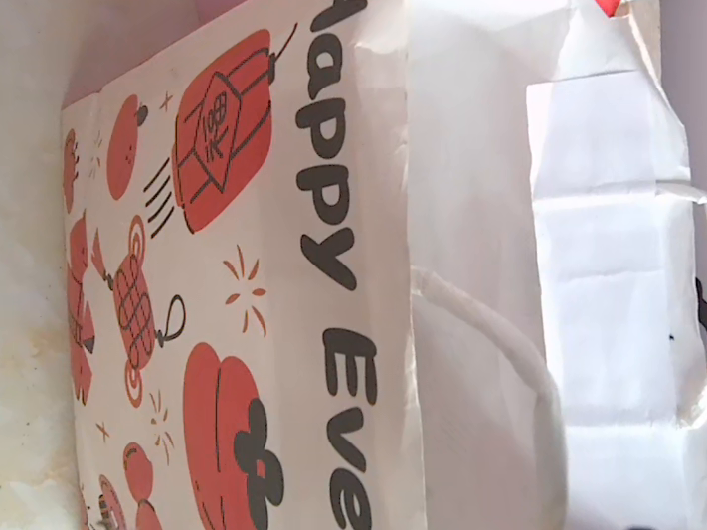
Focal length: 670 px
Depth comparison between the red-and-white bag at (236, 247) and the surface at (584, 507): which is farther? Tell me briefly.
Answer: The surface at (584, 507) lies farther out.
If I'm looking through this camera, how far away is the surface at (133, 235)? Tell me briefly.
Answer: It's 23.7 cm away.
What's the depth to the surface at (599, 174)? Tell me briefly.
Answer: I'd say 22.3 cm.
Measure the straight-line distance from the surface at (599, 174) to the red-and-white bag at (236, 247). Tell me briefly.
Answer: Just about 12.5 cm.
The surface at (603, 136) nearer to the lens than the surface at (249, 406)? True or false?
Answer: False.
